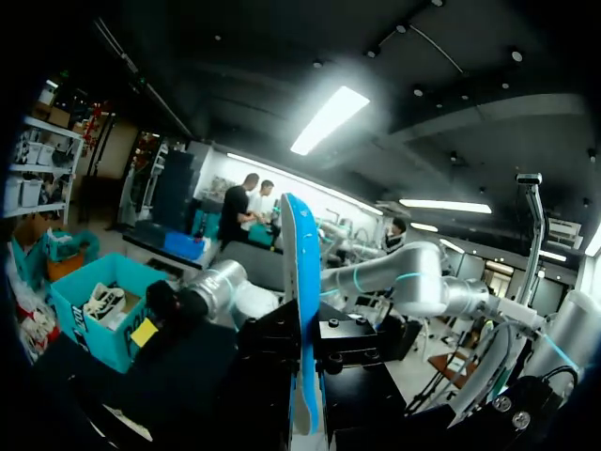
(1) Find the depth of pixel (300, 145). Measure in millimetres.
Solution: 3012 millimetres.
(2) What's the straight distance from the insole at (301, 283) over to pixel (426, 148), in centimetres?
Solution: 343.7 centimetres.
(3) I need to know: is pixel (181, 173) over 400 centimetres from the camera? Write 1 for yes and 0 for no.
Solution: 0
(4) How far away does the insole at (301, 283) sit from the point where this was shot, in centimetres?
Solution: 9.6 centimetres.
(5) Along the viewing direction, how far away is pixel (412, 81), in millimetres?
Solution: 1464 millimetres.
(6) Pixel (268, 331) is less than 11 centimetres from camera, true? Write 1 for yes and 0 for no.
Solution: 1
